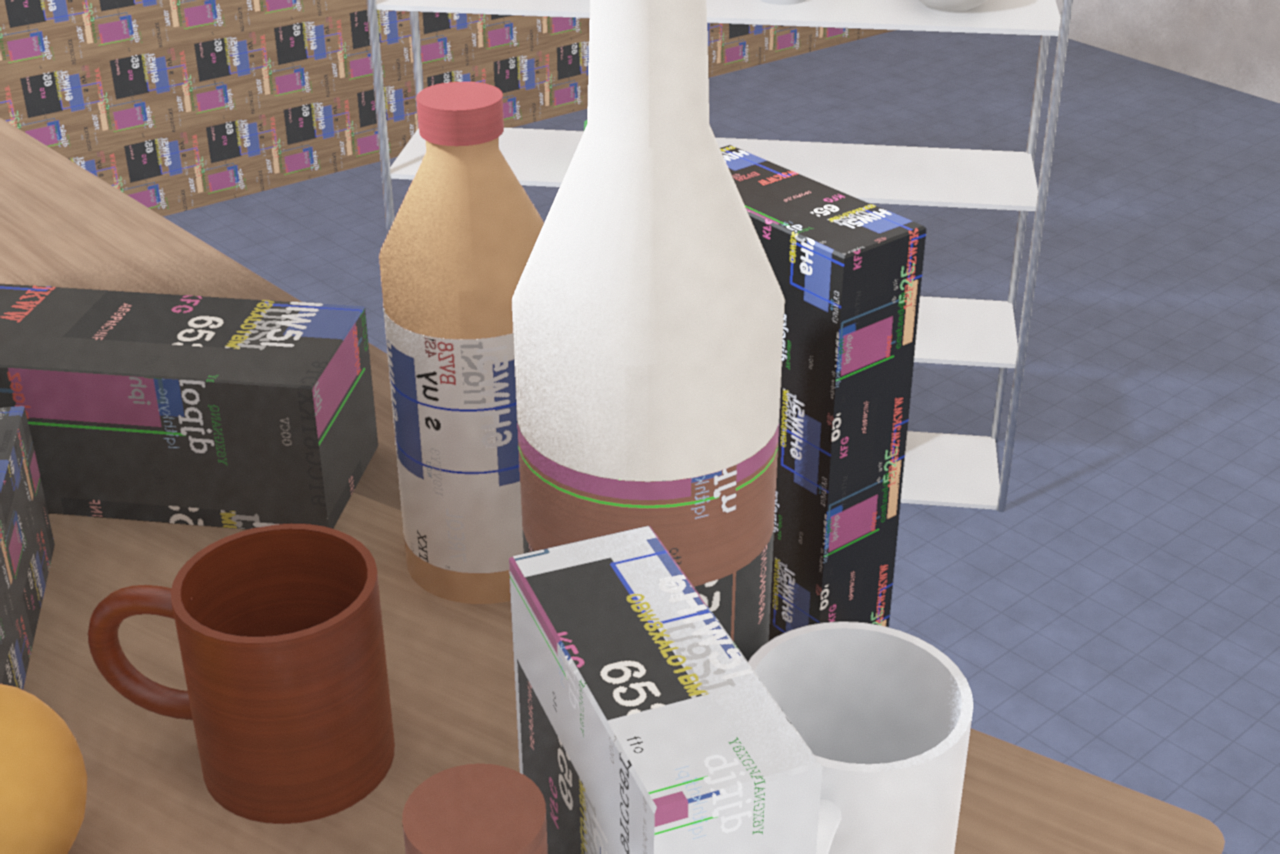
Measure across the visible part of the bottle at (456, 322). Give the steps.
True size ≈ 20.2 cm
Opposite edges: (438, 596), (472, 82)
Size in the image = √((472 − 438)² + (596 − 82)²) = 515 px
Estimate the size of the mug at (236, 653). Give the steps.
True size ≈ 9.4 cm
Opposite edges: (225, 537), (254, 820)
Size in the image = √((254 − 225)² + (820 − 537)²) = 284 px
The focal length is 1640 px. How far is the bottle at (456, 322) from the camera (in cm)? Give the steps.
Distance = focal length × true size ÷ size in the image = 1640 × 20.2 ÷ 515 = 64.3 cm
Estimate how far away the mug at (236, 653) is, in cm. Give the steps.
Distance = focal length × true size ÷ size in the image = 1640 × 9.4 ÷ 284 = 54.3 cm
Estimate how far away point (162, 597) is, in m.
0.539
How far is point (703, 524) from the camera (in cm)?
45.5
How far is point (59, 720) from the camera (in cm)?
51.3
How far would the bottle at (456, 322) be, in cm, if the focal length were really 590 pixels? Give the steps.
Distance = focal length × true size ÷ size in the image = 590 × 20.2 ÷ 515 = 23.1 cm
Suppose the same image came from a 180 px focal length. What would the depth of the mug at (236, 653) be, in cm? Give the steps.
Distance = focal length × true size ÷ size in the image = 180 × 9.4 ÷ 284 = 6.0 cm
